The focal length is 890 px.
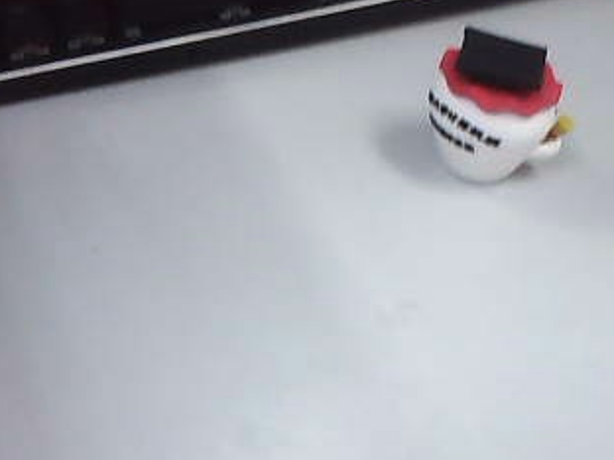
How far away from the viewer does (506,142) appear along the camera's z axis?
1.165 ft

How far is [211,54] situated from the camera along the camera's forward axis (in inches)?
16.70

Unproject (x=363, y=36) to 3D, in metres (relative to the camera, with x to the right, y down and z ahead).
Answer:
(0.029, -0.101, 0.465)

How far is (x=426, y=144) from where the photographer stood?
0.396 meters

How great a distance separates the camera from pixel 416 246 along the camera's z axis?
342 mm

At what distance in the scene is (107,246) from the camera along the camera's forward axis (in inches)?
12.76

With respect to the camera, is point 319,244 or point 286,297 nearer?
point 286,297

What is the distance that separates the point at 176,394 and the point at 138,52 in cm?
17.8

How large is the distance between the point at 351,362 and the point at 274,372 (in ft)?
0.084

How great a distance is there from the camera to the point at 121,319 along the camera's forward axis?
29.8cm

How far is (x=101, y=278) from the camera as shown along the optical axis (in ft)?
1.022

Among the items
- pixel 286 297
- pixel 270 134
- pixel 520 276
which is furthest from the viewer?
pixel 270 134

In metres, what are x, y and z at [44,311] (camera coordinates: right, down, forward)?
(-0.084, 0.026, 0.297)

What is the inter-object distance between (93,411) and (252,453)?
4.8 cm

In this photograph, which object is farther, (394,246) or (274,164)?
(274,164)

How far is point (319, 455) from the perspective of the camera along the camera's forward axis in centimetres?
26.5

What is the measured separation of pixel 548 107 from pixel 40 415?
22.0cm

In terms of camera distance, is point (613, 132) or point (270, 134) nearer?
point (270, 134)

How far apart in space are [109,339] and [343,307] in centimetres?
7.9

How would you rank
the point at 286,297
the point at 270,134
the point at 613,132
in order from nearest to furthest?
the point at 286,297 → the point at 270,134 → the point at 613,132

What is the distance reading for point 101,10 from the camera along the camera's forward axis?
0.387 metres

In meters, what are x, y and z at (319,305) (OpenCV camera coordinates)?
(0.005, 0.026, 0.312)

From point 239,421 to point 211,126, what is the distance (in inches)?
6.13
